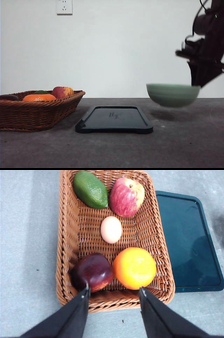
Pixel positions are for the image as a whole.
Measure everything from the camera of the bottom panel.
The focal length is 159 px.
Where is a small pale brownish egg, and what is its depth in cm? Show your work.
Pixel: (111, 229)
Opposite edges: (111, 215), (111, 243)
Size in pixels = 243 - 215 = 28 px
Real size ≈ 5.6 cm
Depth = focal length * real size / size in pixels = 159 * 5.6 / 28 = 31.8 cm
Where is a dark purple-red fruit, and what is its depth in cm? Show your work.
Pixel: (92, 271)
Opposite edges: (74, 286), (108, 262)
Size in pixels = sqrt((108 - 74)^2 + (286 - 262)^2) = 42 px
Real size ≈ 6.7 cm
Depth = focal length * real size / size in pixels = 159 * 6.7 / 42 = 25.4 cm
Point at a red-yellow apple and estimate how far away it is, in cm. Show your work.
Pixel: (127, 196)
Opposite edges: (118, 215), (134, 180)
Size in pixels = sqrt((134 - 118)^2 + (215 - 180)^2) = 38 px
Real size ≈ 7.7 cm
Depth = focal length * real size / size in pixels = 159 * 7.7 / 38 = 32.2 cm
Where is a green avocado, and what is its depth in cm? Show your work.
Pixel: (90, 189)
Opposite edges: (81, 200), (100, 180)
Size in pixels = sqrt((100 - 81)^2 + (200 - 180)^2) = 28 px
Real size ≈ 5.6 cm
Depth = focal length * real size / size in pixels = 159 * 5.6 / 28 = 31.8 cm
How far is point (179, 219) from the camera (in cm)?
42.7
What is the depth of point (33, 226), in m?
0.31
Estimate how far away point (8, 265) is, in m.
0.28
